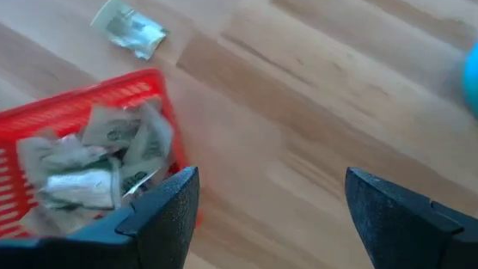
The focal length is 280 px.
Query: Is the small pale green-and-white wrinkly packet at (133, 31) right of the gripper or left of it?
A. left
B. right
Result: A
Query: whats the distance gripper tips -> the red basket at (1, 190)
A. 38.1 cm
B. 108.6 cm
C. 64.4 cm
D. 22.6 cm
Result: D
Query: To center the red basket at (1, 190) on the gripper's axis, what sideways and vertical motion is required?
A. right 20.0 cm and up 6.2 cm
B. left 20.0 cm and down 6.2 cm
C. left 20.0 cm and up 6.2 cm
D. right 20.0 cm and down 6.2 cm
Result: B
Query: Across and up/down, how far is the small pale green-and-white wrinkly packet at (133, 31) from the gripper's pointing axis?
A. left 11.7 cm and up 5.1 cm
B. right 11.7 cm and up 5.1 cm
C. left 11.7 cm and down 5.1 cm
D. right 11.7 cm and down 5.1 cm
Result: A
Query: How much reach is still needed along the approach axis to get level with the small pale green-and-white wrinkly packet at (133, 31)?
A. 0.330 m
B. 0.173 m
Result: B
